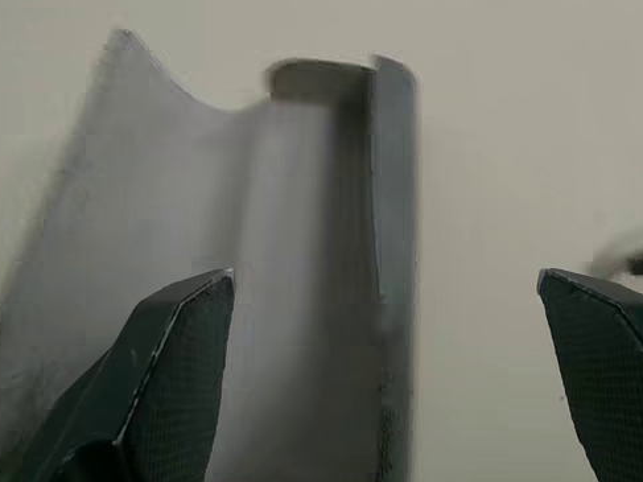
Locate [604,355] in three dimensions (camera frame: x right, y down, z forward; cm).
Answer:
(4.3, 1.7, 7.6)

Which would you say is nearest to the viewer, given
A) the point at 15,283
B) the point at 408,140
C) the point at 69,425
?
the point at 69,425

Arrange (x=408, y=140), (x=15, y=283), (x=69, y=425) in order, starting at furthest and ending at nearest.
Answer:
(x=408, y=140) → (x=15, y=283) → (x=69, y=425)

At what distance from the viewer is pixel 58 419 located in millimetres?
61

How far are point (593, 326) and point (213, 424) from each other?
0.064 metres

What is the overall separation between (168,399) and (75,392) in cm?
1.1

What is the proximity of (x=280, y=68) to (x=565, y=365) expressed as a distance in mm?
161

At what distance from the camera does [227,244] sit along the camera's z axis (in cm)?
18.4

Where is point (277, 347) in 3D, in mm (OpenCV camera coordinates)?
(-13, 32, 157)

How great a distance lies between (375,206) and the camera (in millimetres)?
154

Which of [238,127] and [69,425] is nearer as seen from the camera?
[69,425]

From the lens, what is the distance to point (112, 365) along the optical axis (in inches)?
2.61

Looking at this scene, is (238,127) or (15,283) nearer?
(15,283)

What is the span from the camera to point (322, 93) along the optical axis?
0.207 m

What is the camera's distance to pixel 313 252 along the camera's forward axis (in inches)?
7.00

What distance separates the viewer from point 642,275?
0.543 feet

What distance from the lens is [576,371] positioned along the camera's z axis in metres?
0.087

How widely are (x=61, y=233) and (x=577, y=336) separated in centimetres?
13.3

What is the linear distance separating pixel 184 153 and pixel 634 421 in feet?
0.571

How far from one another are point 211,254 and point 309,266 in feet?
0.115

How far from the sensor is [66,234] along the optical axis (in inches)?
5.88

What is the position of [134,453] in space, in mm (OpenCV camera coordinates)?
(-21, 24, 59)
